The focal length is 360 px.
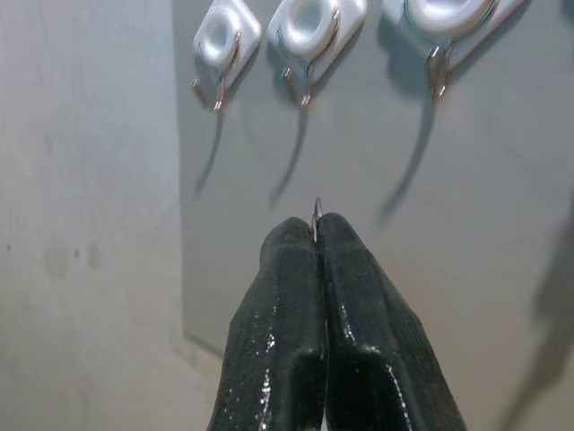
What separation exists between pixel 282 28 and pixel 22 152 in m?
0.379

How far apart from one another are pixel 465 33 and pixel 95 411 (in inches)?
18.05

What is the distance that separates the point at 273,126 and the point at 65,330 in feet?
1.194

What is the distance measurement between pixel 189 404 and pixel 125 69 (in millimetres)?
251

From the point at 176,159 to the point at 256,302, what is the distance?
194mm

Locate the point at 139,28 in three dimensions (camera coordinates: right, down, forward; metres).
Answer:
(-0.101, -0.125, 0.250)

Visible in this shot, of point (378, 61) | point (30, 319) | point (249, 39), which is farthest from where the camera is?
point (30, 319)

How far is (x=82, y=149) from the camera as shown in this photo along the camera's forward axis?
322 mm

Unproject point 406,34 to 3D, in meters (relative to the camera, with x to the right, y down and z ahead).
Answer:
(0.047, -0.068, 0.141)

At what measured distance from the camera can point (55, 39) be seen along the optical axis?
33.1 cm

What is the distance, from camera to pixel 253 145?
197 millimetres

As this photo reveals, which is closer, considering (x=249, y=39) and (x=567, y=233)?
(x=567, y=233)

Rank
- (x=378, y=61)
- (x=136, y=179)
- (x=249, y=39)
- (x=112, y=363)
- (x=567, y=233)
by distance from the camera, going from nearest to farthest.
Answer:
(x=567, y=233) < (x=378, y=61) < (x=249, y=39) < (x=136, y=179) < (x=112, y=363)

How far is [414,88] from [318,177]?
57 mm

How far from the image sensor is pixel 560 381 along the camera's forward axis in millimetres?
125

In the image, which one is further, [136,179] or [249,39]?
[136,179]

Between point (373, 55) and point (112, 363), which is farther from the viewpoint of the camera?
point (112, 363)

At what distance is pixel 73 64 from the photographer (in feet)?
1.033

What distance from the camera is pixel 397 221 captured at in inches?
5.99

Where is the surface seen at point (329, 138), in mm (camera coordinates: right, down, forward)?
(20, -33, 168)

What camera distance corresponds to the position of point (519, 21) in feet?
0.394

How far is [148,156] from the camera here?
260 millimetres

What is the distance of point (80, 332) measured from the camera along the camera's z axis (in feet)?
1.237
